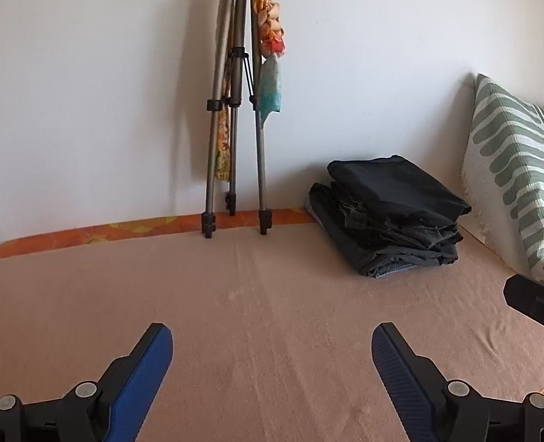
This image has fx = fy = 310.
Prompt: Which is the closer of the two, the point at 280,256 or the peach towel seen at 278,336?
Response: The peach towel seen at 278,336 is closer.

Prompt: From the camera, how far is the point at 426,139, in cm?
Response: Around 71.4 cm.

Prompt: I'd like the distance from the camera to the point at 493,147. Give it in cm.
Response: Roughly 61.8 cm from the viewpoint.

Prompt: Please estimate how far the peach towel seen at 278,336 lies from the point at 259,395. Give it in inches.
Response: Estimated: 3.6 in.

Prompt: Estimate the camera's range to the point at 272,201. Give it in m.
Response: Close to 0.692 m.

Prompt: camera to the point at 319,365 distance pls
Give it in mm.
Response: The point at 319,365 sits about 335 mm away.

